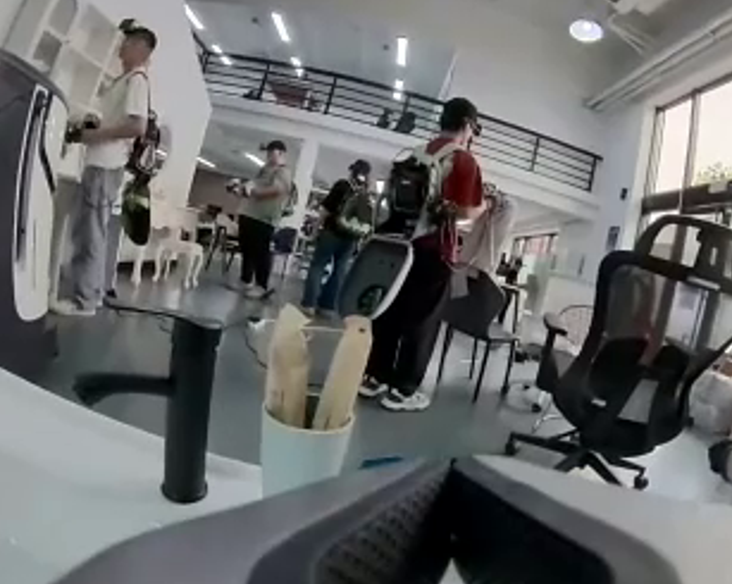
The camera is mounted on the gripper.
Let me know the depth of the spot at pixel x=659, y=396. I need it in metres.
Around 0.9 meters.
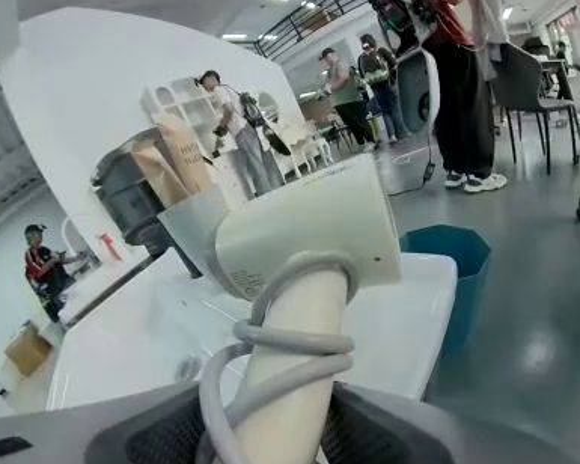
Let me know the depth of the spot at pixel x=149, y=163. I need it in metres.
Around 0.2 meters.
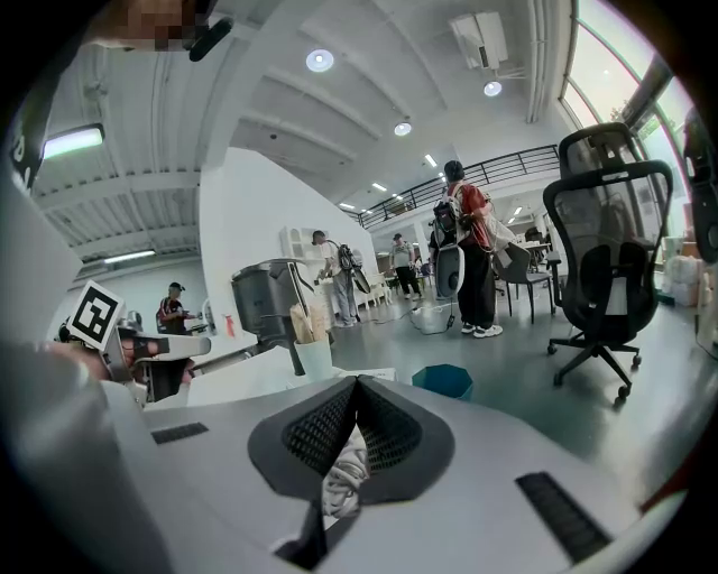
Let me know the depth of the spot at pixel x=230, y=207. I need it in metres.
Around 2.0 meters.
